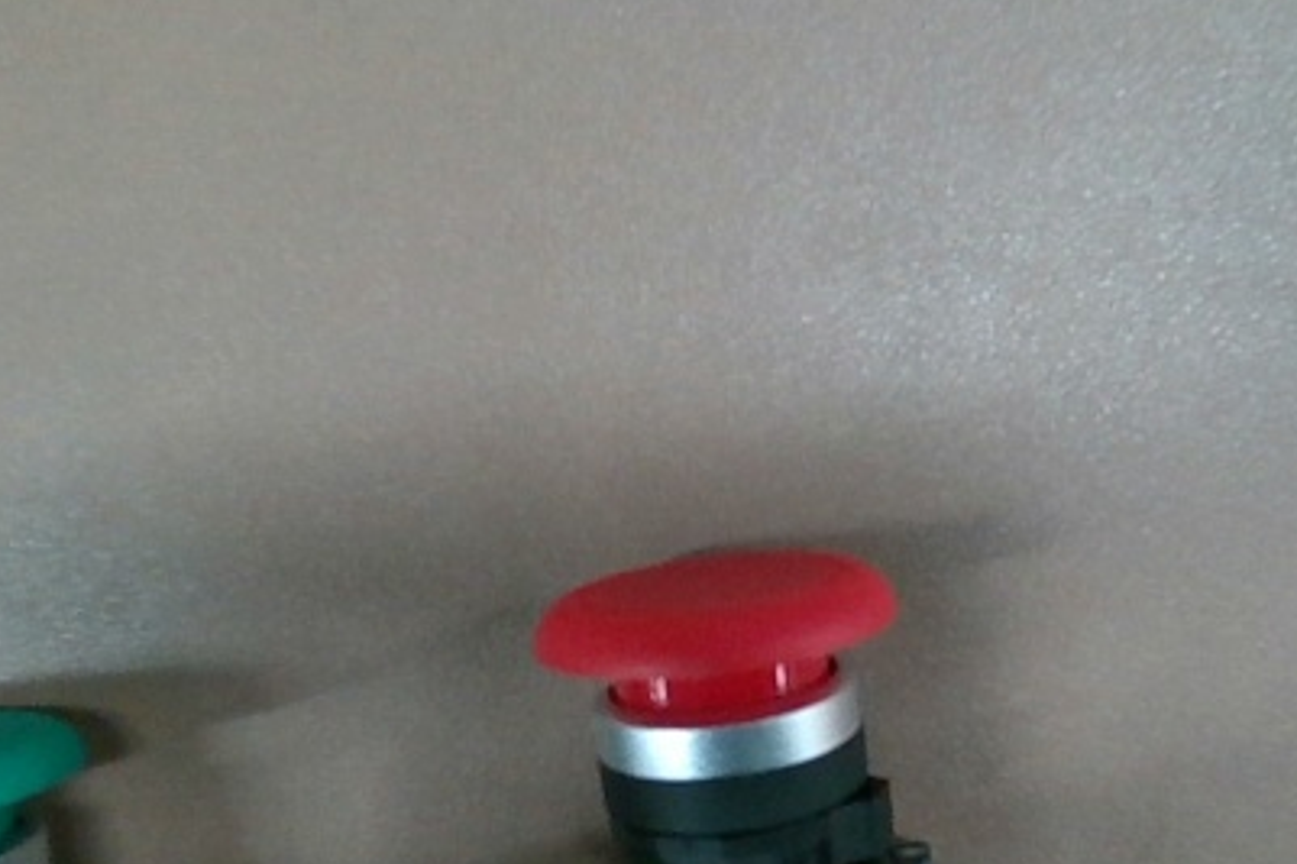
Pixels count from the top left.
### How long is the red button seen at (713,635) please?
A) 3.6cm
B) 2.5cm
A

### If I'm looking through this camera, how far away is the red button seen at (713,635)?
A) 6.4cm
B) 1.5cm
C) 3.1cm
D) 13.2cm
D

